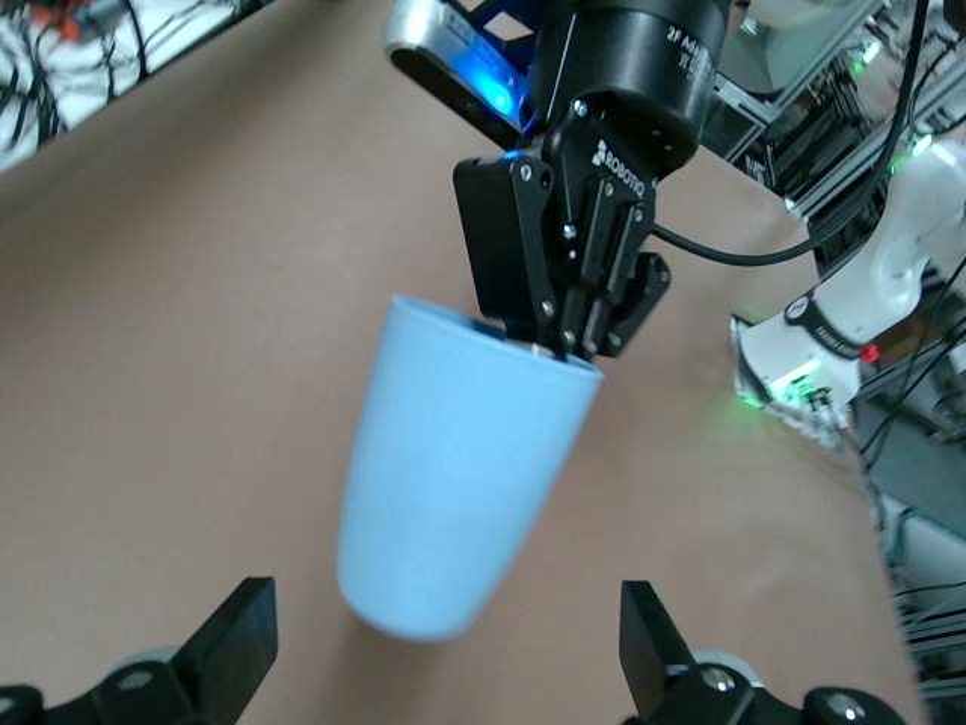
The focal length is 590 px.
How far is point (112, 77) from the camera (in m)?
0.677
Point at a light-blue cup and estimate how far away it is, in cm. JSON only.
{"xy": [471, 422], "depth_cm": 25.1}
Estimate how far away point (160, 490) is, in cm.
48.9
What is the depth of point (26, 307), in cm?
51.8
